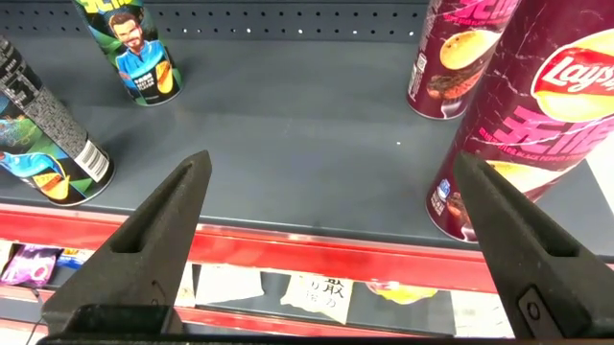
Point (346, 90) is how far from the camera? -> 38.2 centimeters
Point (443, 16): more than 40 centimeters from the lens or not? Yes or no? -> No
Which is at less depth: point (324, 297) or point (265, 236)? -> Point (265, 236)
